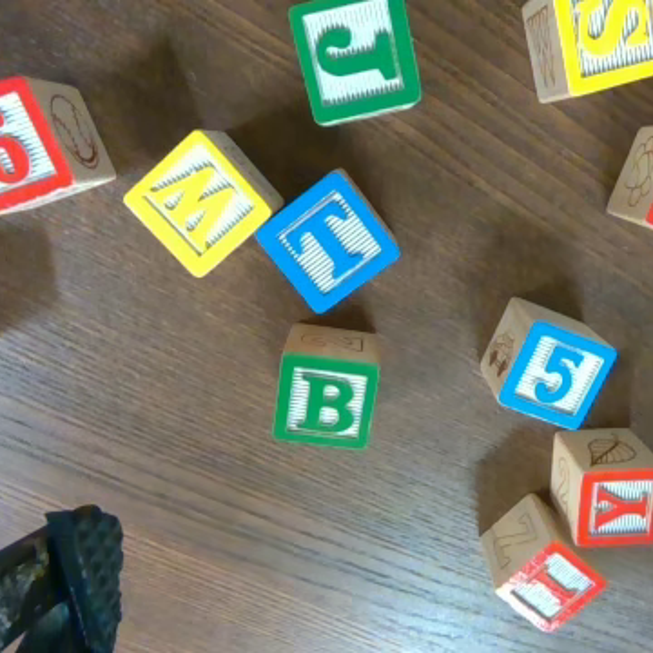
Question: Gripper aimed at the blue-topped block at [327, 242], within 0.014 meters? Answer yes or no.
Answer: no

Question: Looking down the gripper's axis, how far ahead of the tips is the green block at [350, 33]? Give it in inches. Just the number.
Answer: 4.0

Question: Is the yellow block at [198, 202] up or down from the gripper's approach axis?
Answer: up

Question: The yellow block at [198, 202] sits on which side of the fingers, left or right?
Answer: left

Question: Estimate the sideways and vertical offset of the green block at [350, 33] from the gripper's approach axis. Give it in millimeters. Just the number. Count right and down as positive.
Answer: (-15, -74)

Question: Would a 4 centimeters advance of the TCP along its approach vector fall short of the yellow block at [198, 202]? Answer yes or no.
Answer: yes

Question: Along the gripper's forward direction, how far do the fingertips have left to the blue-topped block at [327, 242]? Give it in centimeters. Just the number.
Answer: 9.1

